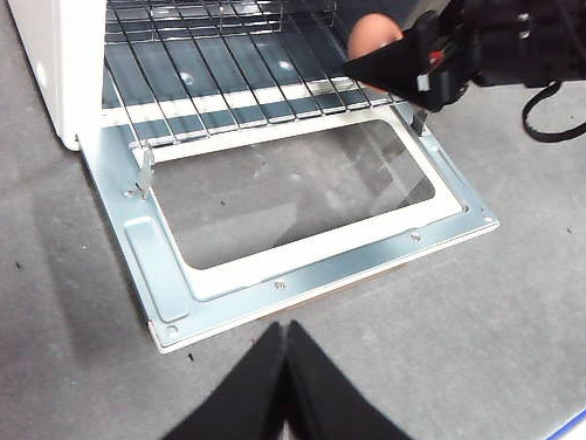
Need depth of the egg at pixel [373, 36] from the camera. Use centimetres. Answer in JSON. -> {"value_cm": 42}
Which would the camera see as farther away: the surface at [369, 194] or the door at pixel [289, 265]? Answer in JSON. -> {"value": "surface at [369, 194]"}
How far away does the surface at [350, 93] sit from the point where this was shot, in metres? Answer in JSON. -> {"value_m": 0.48}
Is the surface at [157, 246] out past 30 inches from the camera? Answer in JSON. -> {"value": false}
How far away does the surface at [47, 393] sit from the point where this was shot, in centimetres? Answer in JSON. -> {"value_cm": 31}
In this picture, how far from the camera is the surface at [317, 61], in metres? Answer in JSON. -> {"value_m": 0.50}
